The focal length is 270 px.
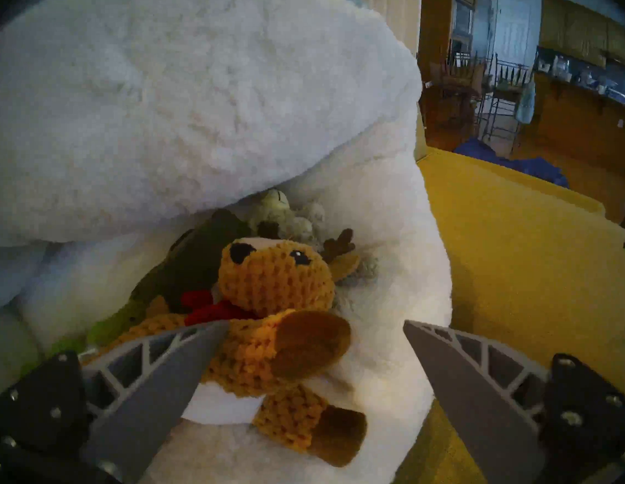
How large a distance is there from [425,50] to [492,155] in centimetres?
132.9

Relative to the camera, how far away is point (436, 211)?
0.511 metres

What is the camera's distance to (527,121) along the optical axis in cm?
234.3

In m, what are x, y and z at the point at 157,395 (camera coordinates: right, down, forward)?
(-0.044, 0.043, 0.068)

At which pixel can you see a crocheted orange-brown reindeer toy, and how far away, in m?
[272,283], 0.132 m

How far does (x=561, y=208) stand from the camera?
516 mm

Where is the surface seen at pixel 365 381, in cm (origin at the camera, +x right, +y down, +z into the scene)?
(3.2, 8.6, 15.7)

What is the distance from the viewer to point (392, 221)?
9.28 inches

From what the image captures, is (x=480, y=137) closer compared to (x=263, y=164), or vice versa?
(x=263, y=164)

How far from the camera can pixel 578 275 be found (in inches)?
14.00

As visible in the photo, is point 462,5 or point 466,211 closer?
point 466,211

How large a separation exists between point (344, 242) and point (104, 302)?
8.90 inches

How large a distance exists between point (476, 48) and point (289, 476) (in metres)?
4.662

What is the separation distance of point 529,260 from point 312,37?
45.7 centimetres

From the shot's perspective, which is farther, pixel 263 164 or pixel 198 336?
pixel 263 164

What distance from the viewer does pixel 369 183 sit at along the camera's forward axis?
0.842 ft

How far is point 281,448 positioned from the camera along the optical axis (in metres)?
0.125

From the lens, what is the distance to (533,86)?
2180 millimetres
